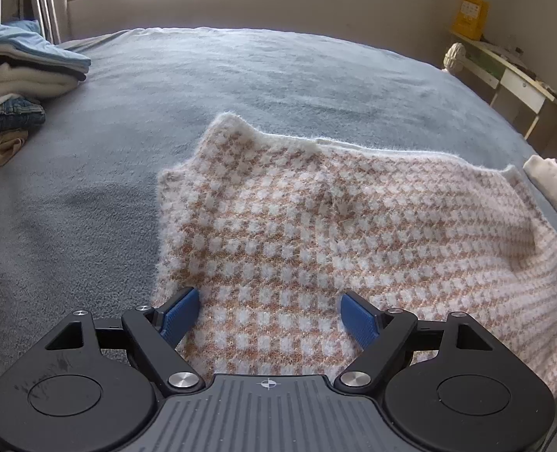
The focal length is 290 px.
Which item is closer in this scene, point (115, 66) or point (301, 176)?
point (301, 176)

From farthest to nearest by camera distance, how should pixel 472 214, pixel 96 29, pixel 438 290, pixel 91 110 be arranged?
pixel 96 29
pixel 91 110
pixel 472 214
pixel 438 290

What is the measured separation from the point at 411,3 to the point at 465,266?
1.713 m

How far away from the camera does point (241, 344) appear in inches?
5.36

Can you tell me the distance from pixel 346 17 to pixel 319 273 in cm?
160.6

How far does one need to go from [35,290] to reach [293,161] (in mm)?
223

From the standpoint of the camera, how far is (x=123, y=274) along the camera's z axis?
179 mm

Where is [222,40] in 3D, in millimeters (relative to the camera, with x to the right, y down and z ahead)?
(-131, -442, 584)

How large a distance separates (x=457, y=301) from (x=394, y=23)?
1.694 meters

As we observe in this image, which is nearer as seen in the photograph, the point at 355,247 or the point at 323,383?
the point at 323,383

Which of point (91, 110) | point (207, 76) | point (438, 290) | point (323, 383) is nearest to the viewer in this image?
point (323, 383)

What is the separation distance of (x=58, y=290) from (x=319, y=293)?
0.177 metres

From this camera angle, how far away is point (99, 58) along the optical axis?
465mm

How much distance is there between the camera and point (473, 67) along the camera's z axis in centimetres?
116.3

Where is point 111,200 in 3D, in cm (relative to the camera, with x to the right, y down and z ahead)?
(-14.1, -2.2, 21.7)

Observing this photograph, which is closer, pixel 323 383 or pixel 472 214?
pixel 323 383

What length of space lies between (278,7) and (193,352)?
5.161 feet

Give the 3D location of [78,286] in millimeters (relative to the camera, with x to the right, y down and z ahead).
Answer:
(-137, 42, 164)

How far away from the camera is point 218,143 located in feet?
0.702

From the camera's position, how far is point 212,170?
199mm

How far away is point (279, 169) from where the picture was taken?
0.218 metres

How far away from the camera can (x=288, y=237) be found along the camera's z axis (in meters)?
0.177

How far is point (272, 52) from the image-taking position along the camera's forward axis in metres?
0.551
